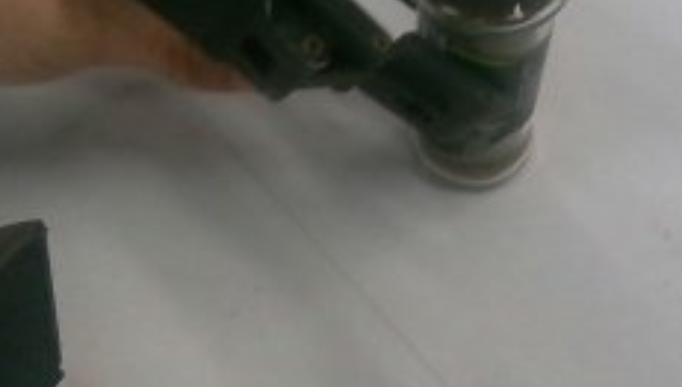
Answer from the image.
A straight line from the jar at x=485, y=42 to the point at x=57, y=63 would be 11.6 cm long.
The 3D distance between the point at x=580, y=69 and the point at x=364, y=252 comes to 11.3 cm.
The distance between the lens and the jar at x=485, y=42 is 16.5 cm.
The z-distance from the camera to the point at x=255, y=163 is 23.8 cm.
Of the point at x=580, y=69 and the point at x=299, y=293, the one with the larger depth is the point at x=580, y=69.
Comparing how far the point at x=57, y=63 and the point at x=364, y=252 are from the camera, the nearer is the point at x=57, y=63.
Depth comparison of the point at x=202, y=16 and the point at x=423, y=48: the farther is the point at x=423, y=48.
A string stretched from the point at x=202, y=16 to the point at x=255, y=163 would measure 9.8 cm.
